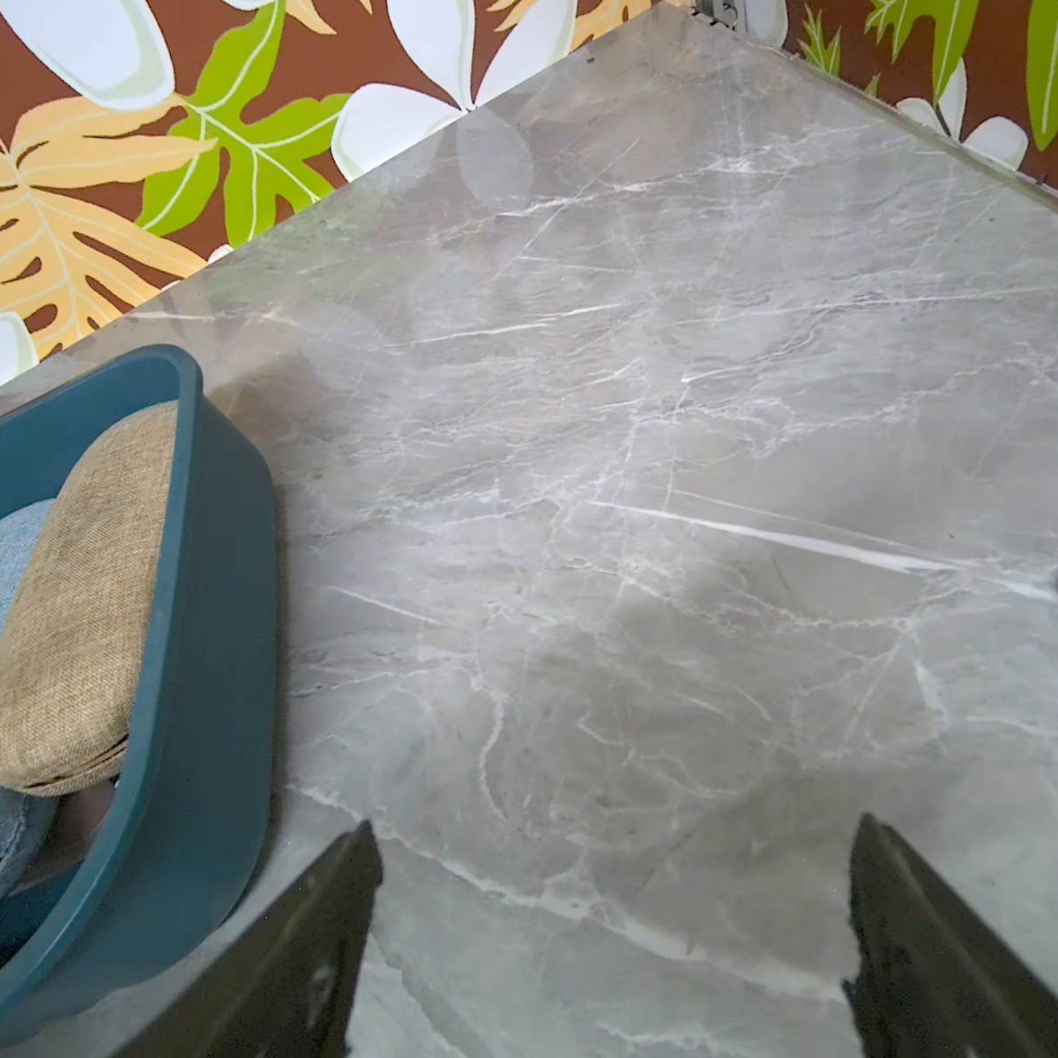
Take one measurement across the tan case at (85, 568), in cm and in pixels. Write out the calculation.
Physical size ≈ 14.4 cm
Endpoints: (40, 794), (114, 425)
Apparent size = √((114 - 40)² + (794 - 425)²) = 376 px
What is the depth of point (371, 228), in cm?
42.7
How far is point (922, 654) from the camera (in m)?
0.187
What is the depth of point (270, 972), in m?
0.067
